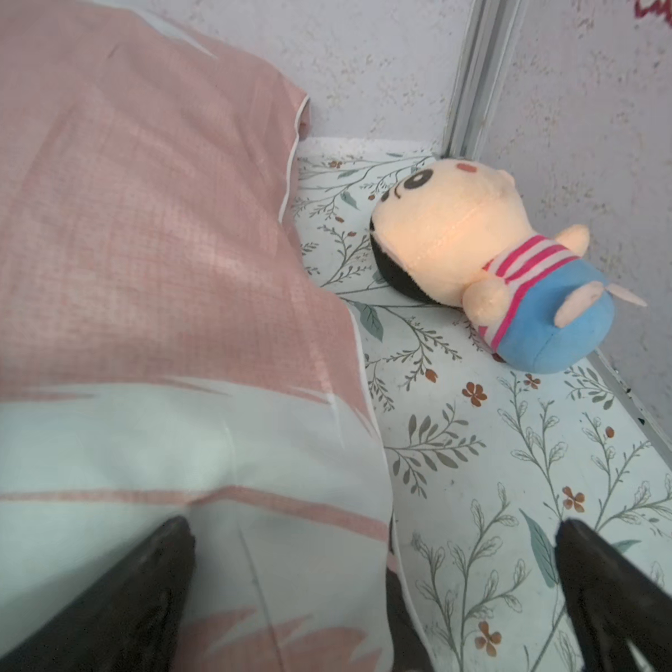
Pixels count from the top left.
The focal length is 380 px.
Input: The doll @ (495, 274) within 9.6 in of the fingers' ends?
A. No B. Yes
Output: B.
